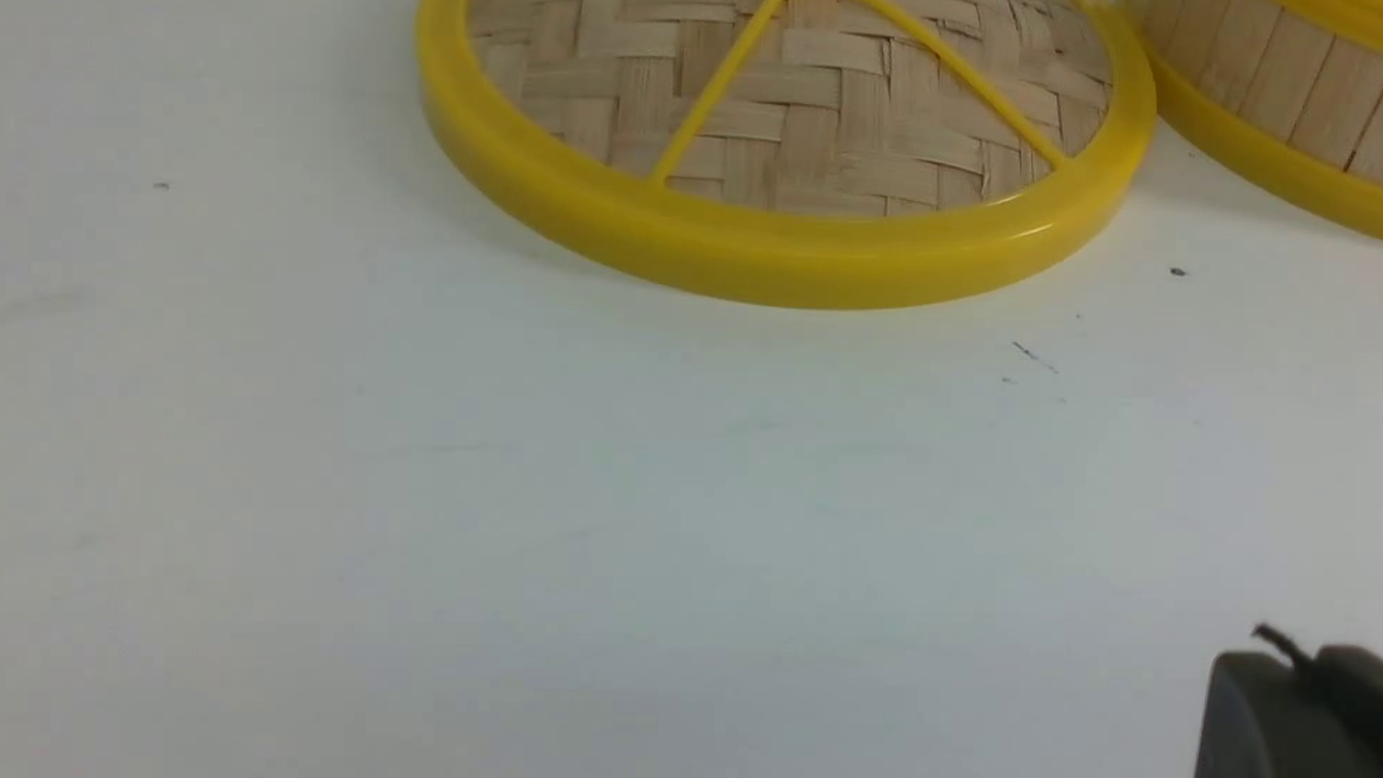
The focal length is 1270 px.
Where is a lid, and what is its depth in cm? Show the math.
Location: (802, 103)
Opposite edges: (428, 104), (1152, 104)
Size in the image = 1152 − 428 = 724 px
Physical size ≈ 23.1 cm
Depth = focal length × physical size / size in the image = 1270 × 23.1 / 724 = 40.5 cm
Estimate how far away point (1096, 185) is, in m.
0.383
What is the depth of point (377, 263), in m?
0.340
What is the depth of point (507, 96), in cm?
36.9
